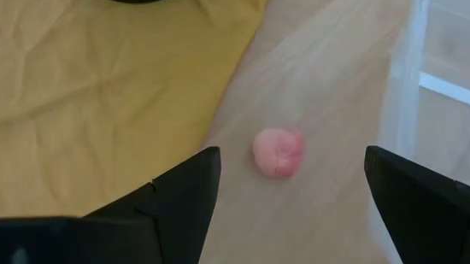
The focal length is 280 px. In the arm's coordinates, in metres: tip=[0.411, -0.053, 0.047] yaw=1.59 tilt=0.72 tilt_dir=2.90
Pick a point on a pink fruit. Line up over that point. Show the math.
Pink fruit: pixel (279, 152)
Where the gripper would land: (271, 175)
Gap right in the image ≈ 0.004 m
Gap up in the image ≈ 0.013 m
Image right, in the arm's axes = (cos(yaw), sin(yaw)) = (cos(1.59), sin(1.59)) = (-0.019, 1.000)
Image up, in the arm's axes = (-sin(yaw), cos(yaw)) = (-1.000, -0.019)
Move = gap right * image right + gap up * image up = 0.004 * (-0.019, 1.000) + 0.013 * (-1.000, -0.019) = (-0.013, 0.004) m
Target = tip + move = (0.411, -0.053) + (-0.013, 0.004) = (0.398, -0.049) m
Distance to move = sqrt((-0.013)^2 + 0.004^2) = 0.014 m
Lined up already (within 0.02 m)? 0.014 < 0.02, so yes
